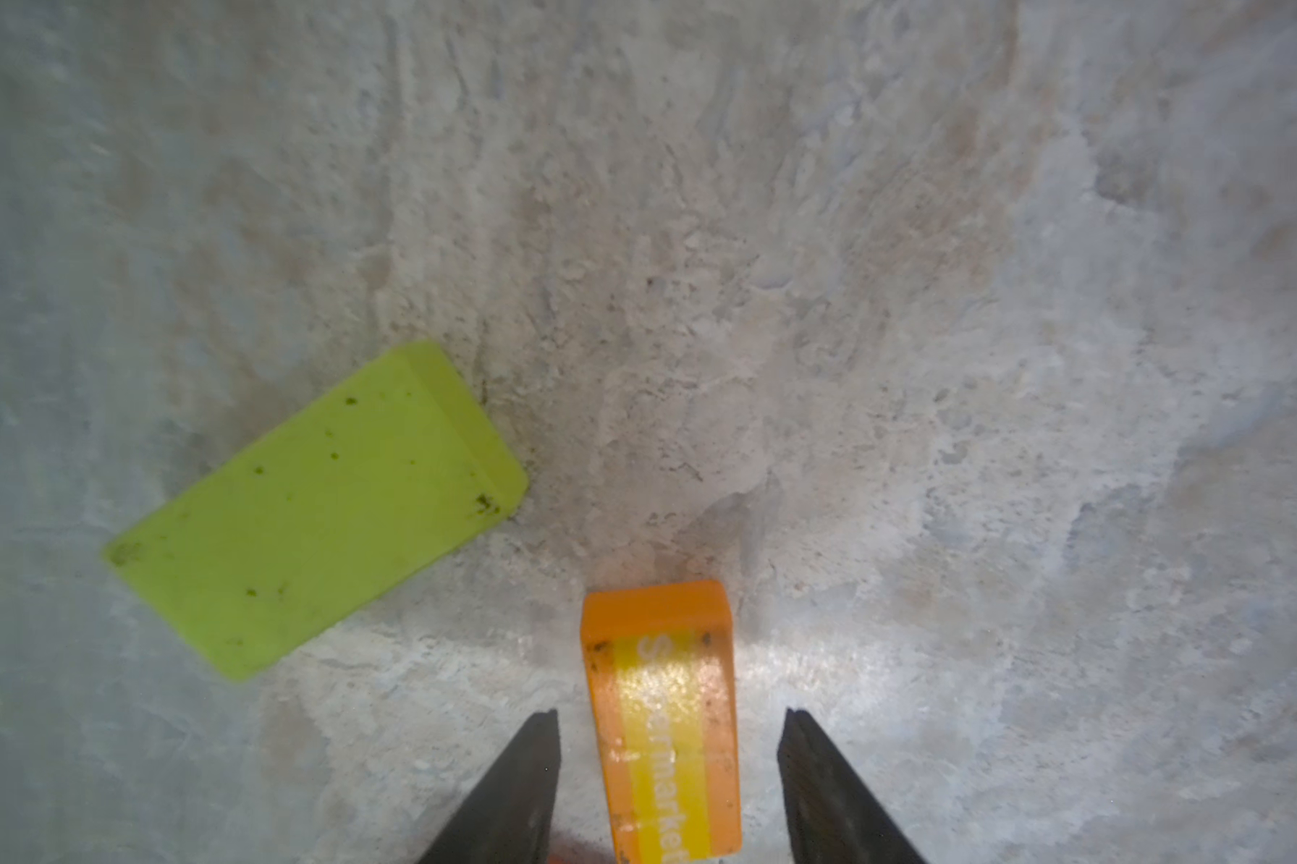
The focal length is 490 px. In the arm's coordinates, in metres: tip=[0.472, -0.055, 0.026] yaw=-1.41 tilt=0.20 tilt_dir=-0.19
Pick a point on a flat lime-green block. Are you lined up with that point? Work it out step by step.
Flat lime-green block: at (315, 506)
Going straight down, the gripper lands at: (666, 729)
Gap right in the picture: about -0.056 m
Gap up in the picture: about 0.047 m
Picture right, in the arm's axes = (cos(yaw), sin(yaw)) = (cos(-1.41), sin(-1.41)) = (0.160, -0.987)
Picture up, in the arm's axes = (-sin(yaw), cos(yaw)) = (0.987, 0.160)
Move = gap right * picture right + gap up * picture up = -0.056 * (0.160, -0.987) + 0.047 * (0.987, 0.160) = (0.037, 0.063) m
Target = tip + move = (0.472, -0.055) + (0.037, 0.063) = (0.509, 0.008) m
Distance to move = sqrt(0.037^2 + 0.063^2) = 0.073 m
Lined up (within 0.02 m)? 0.073 >= 0.02, so no
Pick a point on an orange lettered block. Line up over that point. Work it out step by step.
Orange lettered block: at (657, 649)
Going straight down, the gripper lands at: (666, 729)
Gap right in the picture: about -0.001 m
Gap up in the picture: about 0.017 m
Picture right, in the arm's axes = (cos(yaw), sin(yaw)) = (cos(-1.41), sin(-1.41)) = (0.160, -0.987)
Picture up, in the arm's axes = (-sin(yaw), cos(yaw)) = (0.987, 0.160)
Move = gap right * picture right + gap up * picture up = -0.001 * (0.160, -0.987) + 0.017 * (0.987, 0.160) = (0.017, 0.004) m
Target = tip + move = (0.472, -0.055) + (0.017, 0.004) = (0.489, -0.051) m
Distance to move = sqrt(0.017^2 + 0.004^2) = 0.017 m
Lined up already (within 0.02 m)? 0.017 < 0.02, so yes
